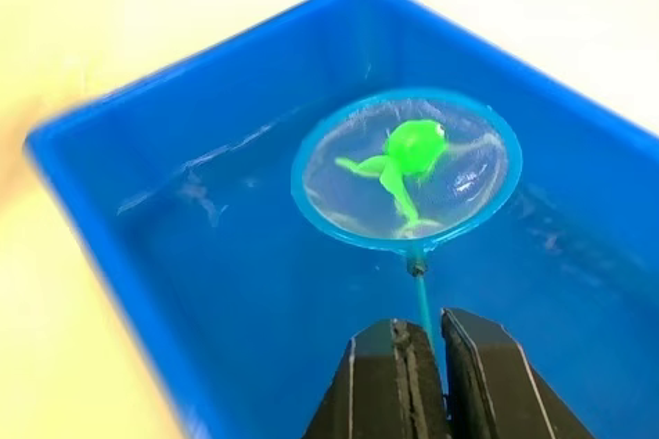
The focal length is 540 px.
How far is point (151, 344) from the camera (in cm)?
17.5
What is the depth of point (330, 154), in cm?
18.8
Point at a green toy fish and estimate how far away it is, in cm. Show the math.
Location: (416, 144)
Endpoints: (385, 187), (442, 129)
Size in pixels = √((442 - 385)² + (187 - 129)²) = 81 px
True size ≈ 2.8 cm
Distance = focal length × true size / size in pixels = 540 × 2.8 / 81 = 18.7 cm
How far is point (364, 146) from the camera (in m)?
0.187
